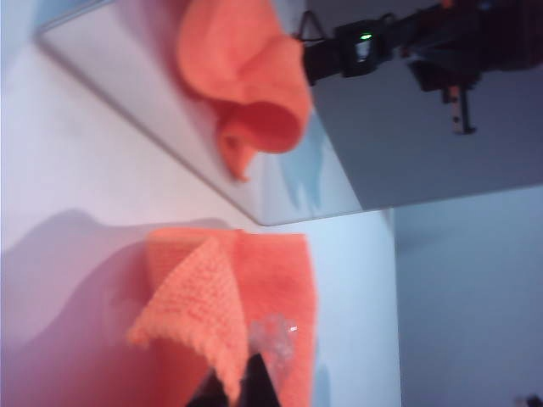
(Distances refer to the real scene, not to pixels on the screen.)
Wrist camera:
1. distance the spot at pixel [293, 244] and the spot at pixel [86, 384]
Straight line: 0.109 m.
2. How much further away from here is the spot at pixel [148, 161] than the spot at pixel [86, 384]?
0.039 m, approximately.
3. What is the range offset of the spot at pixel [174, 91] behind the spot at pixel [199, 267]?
The spot at pixel [174, 91] is 0.080 m farther back.
